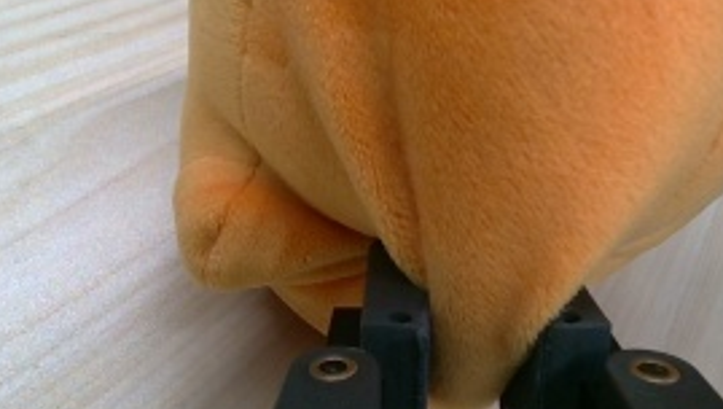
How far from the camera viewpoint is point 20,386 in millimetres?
113

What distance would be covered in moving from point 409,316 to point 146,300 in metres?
0.077

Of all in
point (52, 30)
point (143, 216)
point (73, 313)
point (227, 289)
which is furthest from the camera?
point (52, 30)

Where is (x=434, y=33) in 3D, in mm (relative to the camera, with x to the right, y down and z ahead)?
(9, -20, 69)

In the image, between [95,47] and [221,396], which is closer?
[221,396]

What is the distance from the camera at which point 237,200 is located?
0.097m

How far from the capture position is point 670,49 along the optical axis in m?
0.064

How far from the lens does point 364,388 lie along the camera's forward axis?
0.066m

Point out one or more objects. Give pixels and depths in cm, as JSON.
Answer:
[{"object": "orange plush toy", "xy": [485, 103], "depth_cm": 6.9}]

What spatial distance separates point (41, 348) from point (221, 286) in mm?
44

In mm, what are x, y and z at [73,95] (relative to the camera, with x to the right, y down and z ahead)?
(-75, -28, 161)

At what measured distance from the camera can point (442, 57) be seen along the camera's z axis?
0.229 feet

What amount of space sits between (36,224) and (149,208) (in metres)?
0.024

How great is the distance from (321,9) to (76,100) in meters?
0.110

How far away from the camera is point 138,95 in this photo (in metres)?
0.169

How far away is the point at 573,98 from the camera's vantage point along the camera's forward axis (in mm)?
66

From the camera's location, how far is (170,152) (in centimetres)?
16.1

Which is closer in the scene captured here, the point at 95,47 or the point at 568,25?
the point at 568,25
